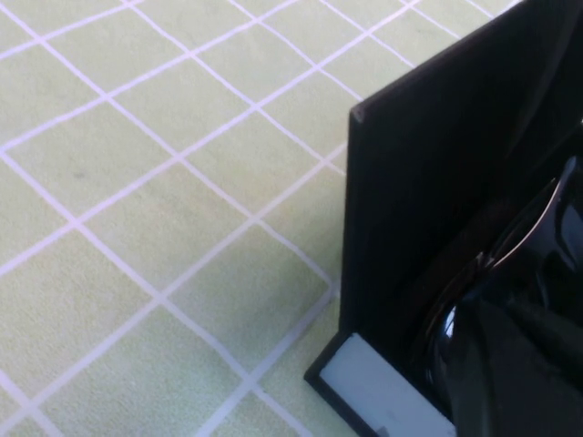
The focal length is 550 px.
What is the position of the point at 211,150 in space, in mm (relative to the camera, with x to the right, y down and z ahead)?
(-31, -30, 221)

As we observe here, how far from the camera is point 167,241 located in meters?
0.19

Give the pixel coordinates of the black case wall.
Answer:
[410, 182]

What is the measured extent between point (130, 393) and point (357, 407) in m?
0.07

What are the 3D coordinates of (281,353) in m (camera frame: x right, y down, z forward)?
(-0.002, 0.041, 0.177)

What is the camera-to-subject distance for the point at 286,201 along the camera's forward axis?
215 mm

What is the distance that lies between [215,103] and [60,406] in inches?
5.37

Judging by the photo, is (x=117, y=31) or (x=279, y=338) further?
(x=117, y=31)

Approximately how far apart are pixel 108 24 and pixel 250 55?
0.211ft

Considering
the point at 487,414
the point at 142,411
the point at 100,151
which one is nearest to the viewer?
the point at 487,414

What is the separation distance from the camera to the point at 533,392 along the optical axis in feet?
0.26

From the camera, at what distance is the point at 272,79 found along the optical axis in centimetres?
25.6

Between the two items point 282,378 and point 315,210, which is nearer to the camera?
point 282,378

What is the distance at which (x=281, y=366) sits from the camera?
17.5 cm

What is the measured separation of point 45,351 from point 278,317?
71 millimetres

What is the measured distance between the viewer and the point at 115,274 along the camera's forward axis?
179 millimetres

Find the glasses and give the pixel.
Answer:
[515, 259]

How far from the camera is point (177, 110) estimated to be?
8.99 inches

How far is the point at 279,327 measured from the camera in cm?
18.3
